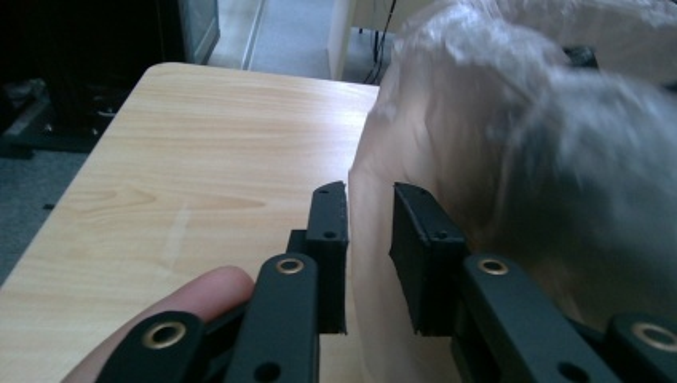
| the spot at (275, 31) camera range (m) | 2.032 |
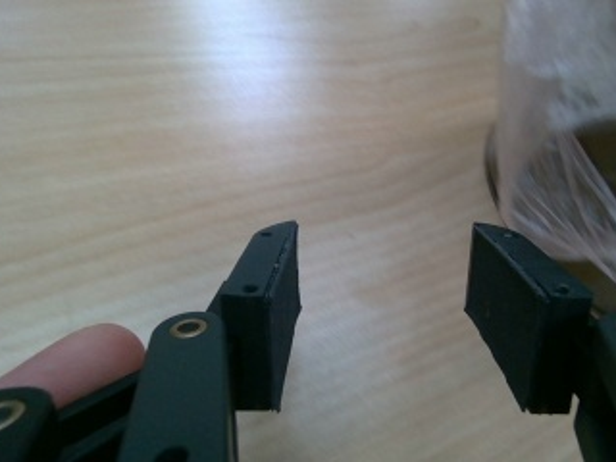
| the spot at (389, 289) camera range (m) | 0.138 |
